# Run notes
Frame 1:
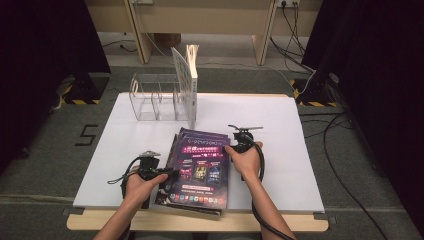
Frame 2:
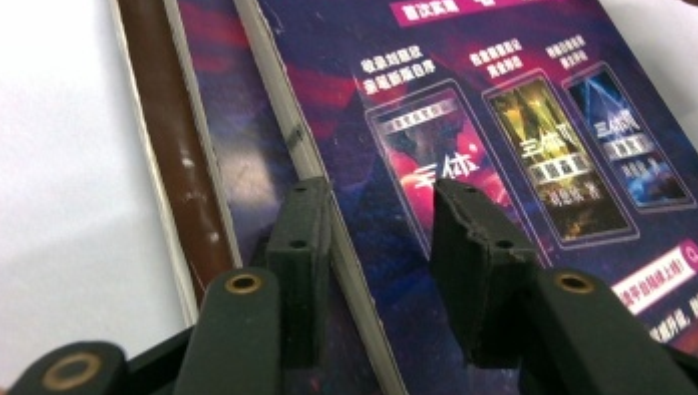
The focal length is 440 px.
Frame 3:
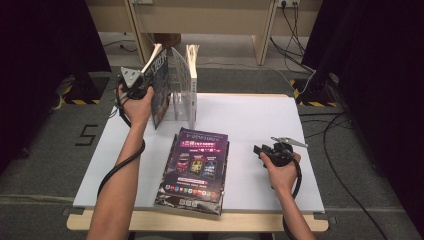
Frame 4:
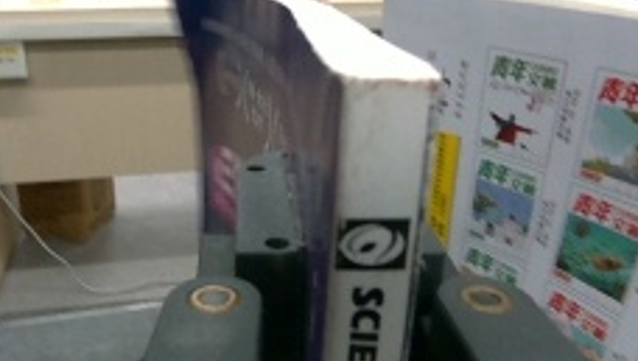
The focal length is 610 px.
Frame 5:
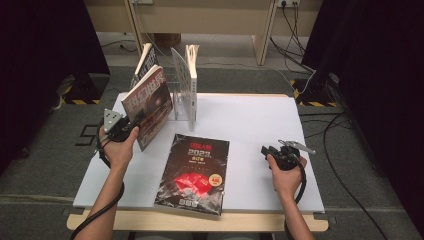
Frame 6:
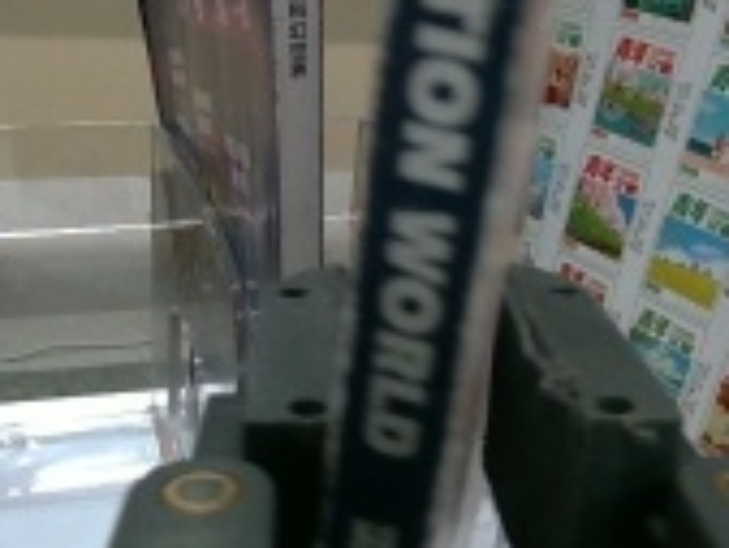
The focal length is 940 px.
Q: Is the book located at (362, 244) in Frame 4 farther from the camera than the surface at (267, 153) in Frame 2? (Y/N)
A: N
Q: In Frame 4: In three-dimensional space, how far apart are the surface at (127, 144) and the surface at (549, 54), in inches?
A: ~52.8 inches
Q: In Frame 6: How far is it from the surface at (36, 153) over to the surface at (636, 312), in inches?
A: ~8.1 inches
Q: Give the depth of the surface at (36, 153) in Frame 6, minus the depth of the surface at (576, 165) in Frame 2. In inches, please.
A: 6.9 inches
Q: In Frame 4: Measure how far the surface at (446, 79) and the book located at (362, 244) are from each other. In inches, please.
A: ~6.2 inches
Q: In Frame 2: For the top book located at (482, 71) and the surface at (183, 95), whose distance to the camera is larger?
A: the top book located at (482, 71)
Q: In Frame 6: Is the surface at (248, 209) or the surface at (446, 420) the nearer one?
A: the surface at (446, 420)
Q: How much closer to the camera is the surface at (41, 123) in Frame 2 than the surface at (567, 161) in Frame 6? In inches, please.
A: 7.5 inches
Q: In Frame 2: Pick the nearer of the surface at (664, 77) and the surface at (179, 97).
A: the surface at (179, 97)
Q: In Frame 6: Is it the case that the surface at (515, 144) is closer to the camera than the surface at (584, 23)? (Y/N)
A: Y
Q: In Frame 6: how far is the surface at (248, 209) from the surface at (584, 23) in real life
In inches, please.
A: ~5.9 inches
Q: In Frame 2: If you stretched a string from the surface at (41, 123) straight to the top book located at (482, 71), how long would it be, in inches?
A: ~5.0 inches
